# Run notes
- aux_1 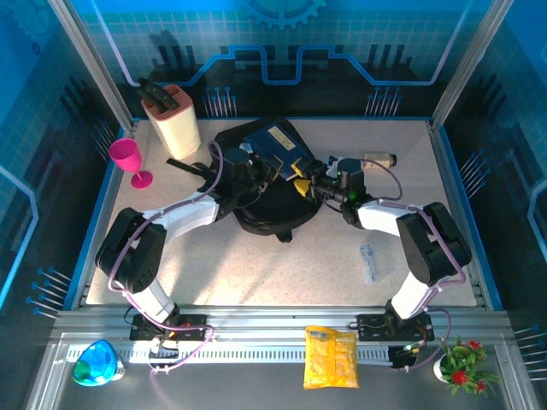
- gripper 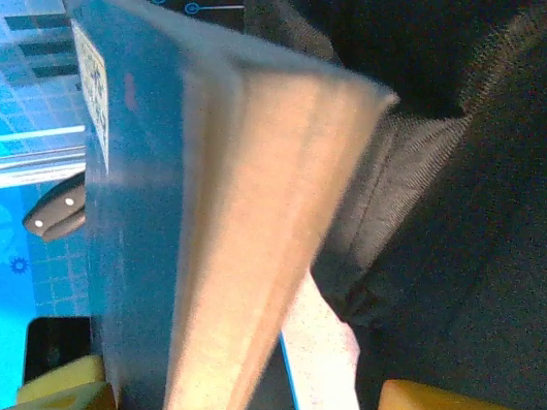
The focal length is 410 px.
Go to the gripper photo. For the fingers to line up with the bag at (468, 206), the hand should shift 8.1 cm right.
